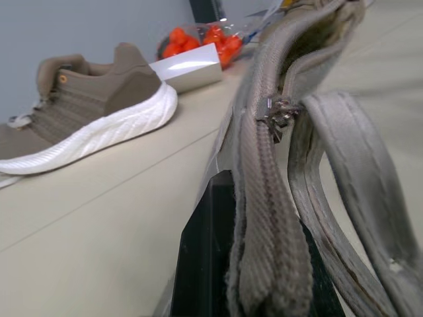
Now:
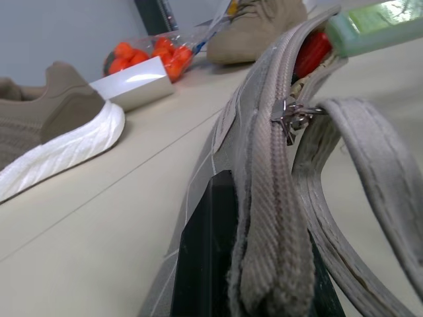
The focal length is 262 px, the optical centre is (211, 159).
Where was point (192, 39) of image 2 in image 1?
[245, 28]
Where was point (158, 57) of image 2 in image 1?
[212, 44]
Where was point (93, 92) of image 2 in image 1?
[152, 72]
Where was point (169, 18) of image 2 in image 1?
[218, 7]
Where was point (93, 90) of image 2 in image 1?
[152, 70]
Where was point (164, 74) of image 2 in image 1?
[217, 61]
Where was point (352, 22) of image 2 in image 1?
out of view
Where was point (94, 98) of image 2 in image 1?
[153, 78]
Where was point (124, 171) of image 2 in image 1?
[177, 147]
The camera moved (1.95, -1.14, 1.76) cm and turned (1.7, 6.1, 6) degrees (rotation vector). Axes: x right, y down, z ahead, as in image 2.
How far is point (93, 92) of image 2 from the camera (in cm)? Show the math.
Match in image 1: (152, 72)
Lens distortion: small
Corrected for the turn = (152, 72) rotated by (-1.7, -6.1, -6) degrees = (114, 86)
Shift in x = 114 − 93 = 21 px
Pixels from centre = 114 − 211 = -97 px
Depth = (focal length × move right − pixels from centre × move ahead) ÷ shift = (262 × 1.95 − (-97) × 1.76) ÷ 21 = (510.9 − (-170.72)) ÷ 21 = 681.62 ÷ 21 = 32.5 cm
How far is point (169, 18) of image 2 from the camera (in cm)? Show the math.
Match in image 1: (218, 7)
Lens distortion: small
Corrected for the turn = (218, 7) rotated by (-1.7, -6.1, -6) degrees = (175, 18)
Shift in x = 175 − 169 = 6 px, too small to triangulate
Depth by eye ≈ 87.1 cm
